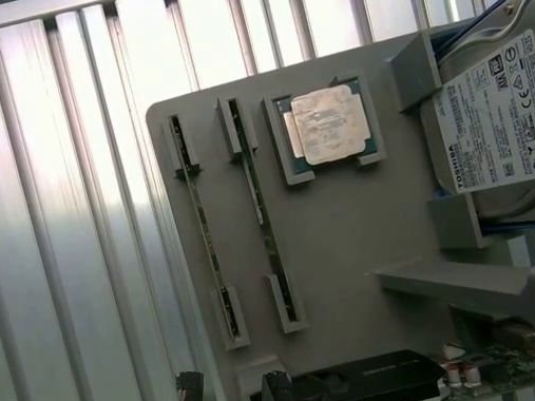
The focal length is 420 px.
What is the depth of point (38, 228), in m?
0.271
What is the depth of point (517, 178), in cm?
19.8
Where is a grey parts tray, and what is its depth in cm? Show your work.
Position in the image: (354, 221)
Endpoints: (188, 266), (429, 200)
Span in pixels = sqrt((429 - 188)^2 + (266 - 200)^2) = 250 px
Actual span ≈ 16.1 cm
Distance = focal length * actual span / span in pixels = 420 * 16.1 / 250 = 27.0 cm
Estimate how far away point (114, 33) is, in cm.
27.2
